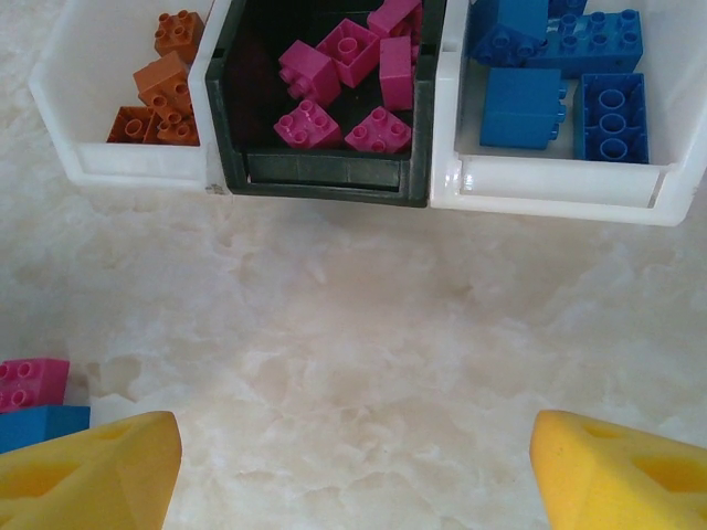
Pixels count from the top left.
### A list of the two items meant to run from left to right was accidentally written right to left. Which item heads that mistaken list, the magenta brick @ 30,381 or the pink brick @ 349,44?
the pink brick

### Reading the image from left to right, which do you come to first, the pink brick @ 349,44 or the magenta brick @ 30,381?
the magenta brick

